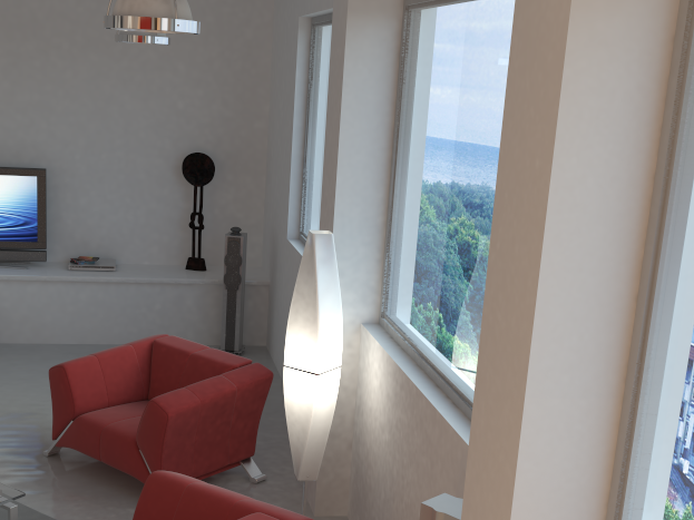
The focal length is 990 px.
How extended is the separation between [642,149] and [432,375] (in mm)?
2115

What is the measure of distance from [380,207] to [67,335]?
454 cm

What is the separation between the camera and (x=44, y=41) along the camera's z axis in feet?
29.7

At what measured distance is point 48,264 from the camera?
367 inches

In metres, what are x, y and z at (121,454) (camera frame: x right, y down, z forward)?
(-1.36, 1.17, 5.85)

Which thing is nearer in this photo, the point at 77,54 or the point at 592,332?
the point at 592,332

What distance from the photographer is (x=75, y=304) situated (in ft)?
29.4

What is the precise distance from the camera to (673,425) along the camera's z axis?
8.82ft

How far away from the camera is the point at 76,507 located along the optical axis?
18.7 feet

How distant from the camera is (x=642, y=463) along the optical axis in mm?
2837

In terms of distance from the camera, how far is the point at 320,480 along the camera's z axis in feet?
19.0

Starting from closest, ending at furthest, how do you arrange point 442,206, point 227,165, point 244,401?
point 442,206, point 244,401, point 227,165

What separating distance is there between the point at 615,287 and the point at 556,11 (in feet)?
2.55

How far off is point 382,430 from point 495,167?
67.5 inches

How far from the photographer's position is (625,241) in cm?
281

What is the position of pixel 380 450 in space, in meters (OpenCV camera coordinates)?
(0.18, 1.00, 5.17)

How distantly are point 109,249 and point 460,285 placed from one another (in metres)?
5.85

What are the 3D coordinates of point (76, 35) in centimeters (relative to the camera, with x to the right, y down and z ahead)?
(-249, -207, 910)

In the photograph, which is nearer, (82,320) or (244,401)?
(244,401)

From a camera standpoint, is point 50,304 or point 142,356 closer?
point 142,356

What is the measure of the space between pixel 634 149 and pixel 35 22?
745 centimetres

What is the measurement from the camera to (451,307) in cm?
451

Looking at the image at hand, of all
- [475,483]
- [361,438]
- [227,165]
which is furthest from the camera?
[227,165]
